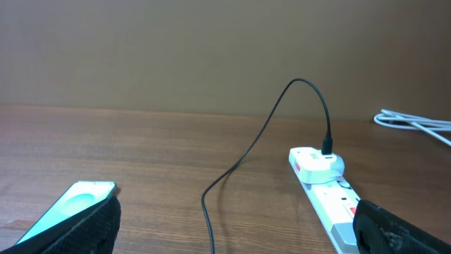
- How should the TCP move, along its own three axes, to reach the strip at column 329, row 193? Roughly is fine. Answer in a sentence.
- It's 0.13m to the right, 0.16m down and 0.20m forward.
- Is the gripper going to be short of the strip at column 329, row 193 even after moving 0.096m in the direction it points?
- Yep.
